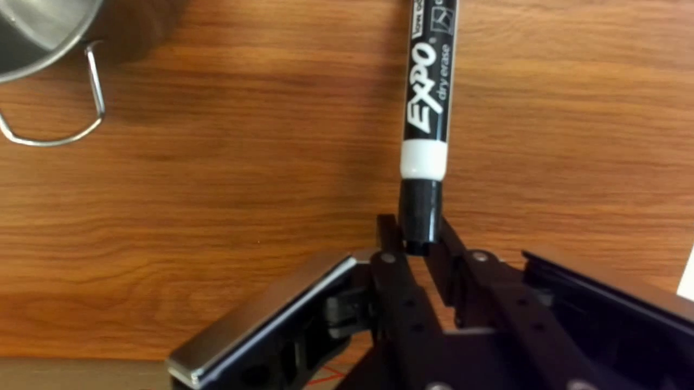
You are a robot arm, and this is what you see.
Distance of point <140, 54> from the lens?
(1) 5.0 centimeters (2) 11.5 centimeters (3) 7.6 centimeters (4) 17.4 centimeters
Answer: 4
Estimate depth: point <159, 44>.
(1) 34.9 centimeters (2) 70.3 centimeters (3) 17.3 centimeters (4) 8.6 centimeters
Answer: 3
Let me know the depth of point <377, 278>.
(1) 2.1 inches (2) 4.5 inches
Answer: 2
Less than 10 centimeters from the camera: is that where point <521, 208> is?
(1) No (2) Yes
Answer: 1
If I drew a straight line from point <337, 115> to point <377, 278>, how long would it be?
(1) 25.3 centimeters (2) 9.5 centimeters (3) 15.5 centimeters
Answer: 2
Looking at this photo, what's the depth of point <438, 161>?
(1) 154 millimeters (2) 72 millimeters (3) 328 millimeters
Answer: 1
